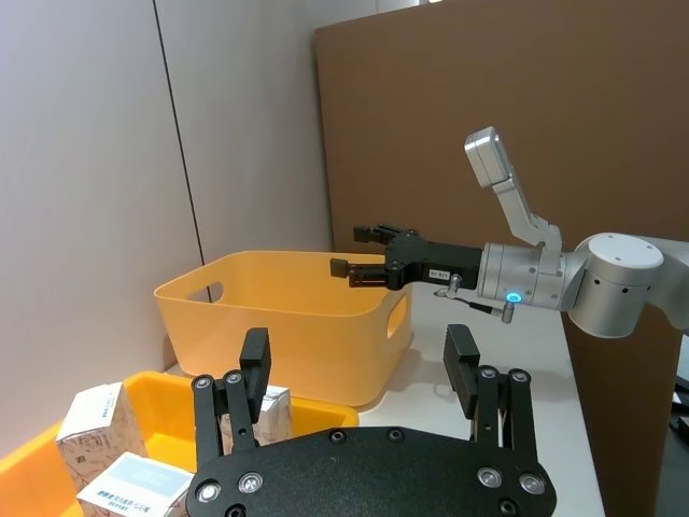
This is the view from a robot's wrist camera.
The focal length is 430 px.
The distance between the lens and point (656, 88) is 26.7 inches.
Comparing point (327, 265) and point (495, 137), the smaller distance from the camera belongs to point (495, 137).
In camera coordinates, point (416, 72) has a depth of 33.1 inches.
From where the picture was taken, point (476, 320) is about 25.6 inches away.
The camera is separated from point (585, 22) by 27.2 inches.
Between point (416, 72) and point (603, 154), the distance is 14.9 inches.
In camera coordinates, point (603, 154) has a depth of 29.2 inches.
